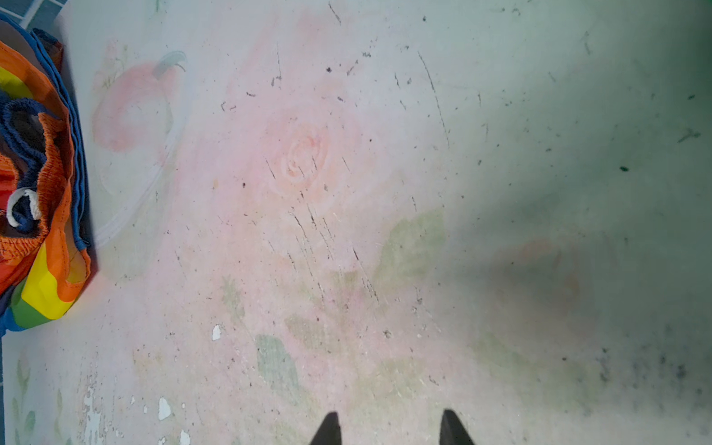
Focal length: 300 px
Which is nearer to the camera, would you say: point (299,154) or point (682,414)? That's point (682,414).
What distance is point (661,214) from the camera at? 10.2 cm or so.
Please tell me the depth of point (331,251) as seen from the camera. Close to 18.2 cm.
